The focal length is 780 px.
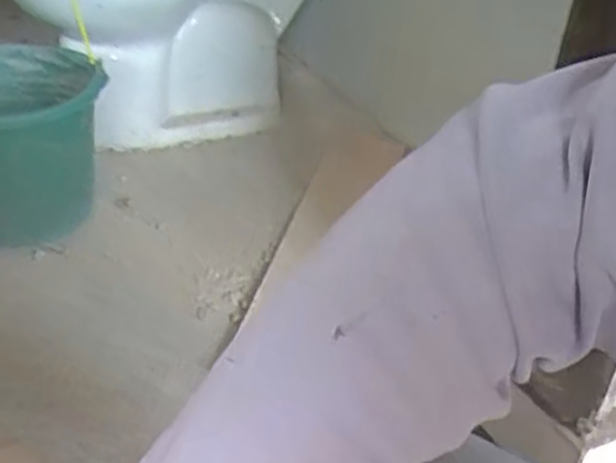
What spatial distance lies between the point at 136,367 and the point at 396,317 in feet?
2.46

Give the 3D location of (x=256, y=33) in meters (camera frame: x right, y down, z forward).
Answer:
(-0.086, -0.333, 1.342)

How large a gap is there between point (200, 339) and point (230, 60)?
54.8 centimetres

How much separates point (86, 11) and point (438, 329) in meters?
1.05

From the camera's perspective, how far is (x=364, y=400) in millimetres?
241

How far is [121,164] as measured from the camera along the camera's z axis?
129.3 centimetres

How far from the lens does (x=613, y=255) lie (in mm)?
222

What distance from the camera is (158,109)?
1.33 meters

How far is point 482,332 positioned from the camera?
9.61 inches

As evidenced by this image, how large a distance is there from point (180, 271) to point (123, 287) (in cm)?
8.2

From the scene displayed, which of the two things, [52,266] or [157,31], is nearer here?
[52,266]

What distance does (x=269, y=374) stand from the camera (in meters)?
0.24

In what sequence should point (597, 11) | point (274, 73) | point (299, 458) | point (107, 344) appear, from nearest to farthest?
point (299, 458)
point (597, 11)
point (107, 344)
point (274, 73)

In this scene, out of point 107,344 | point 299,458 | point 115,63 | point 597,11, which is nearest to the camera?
point 299,458

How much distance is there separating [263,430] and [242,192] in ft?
3.44

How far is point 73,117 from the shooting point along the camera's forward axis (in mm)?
1010

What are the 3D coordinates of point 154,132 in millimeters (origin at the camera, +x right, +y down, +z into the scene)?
(-262, -168, 1345)

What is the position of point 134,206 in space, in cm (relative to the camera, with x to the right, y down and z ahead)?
(-26.7, -3.8, 120.9)

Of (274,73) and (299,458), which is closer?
(299,458)

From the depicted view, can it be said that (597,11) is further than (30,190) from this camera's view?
No

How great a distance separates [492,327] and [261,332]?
0.244 feet

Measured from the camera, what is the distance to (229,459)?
0.24m

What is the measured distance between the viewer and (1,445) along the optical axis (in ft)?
2.66
